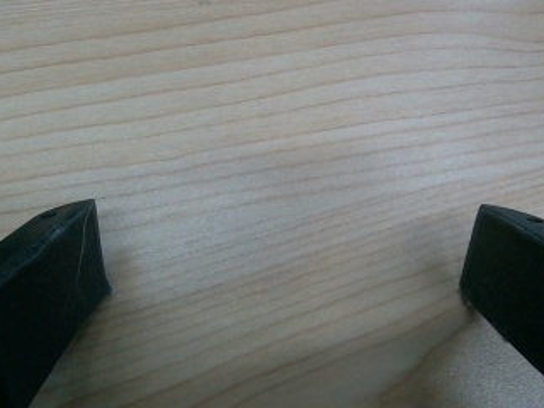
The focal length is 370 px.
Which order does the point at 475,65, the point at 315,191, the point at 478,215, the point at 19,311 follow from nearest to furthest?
the point at 19,311, the point at 478,215, the point at 315,191, the point at 475,65

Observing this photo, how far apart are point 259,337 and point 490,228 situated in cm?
5.8

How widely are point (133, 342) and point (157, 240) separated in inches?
1.07

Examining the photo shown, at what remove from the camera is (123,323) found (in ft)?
0.302

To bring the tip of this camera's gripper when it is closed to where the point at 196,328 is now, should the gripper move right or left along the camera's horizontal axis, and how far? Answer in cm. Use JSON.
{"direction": "left", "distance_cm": 2.2}

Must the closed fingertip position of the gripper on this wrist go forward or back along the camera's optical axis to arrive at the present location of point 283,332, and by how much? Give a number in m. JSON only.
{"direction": "back", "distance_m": 0.020}

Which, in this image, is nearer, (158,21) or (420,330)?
(420,330)

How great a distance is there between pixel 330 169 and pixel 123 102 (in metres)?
0.071

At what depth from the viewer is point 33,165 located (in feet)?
0.355

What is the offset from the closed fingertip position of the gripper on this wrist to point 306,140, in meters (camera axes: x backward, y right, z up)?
(-0.004, 0.009, 0.028)

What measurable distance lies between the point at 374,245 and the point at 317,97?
0.053m

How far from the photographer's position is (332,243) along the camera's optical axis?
0.343 ft

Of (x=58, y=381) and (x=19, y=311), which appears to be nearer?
(x=19, y=311)

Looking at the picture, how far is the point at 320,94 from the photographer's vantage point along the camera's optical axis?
0.126 meters

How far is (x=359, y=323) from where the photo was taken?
0.316ft

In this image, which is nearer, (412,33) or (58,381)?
(58,381)

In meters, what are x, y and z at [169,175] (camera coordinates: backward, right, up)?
(-0.110, -0.031, 0.008)

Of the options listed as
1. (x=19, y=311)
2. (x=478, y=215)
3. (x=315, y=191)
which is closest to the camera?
(x=19, y=311)

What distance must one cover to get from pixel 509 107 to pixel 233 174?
9.5cm

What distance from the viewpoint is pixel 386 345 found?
9.5cm

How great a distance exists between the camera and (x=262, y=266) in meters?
0.101

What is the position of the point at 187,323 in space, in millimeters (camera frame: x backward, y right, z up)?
(-93, -22, -31)

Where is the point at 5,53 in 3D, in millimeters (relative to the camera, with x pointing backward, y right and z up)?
(-125, -95, 54)

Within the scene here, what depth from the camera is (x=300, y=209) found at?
0.108 m

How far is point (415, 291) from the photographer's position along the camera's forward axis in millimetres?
101

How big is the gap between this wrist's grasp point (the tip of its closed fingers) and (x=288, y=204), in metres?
0.009
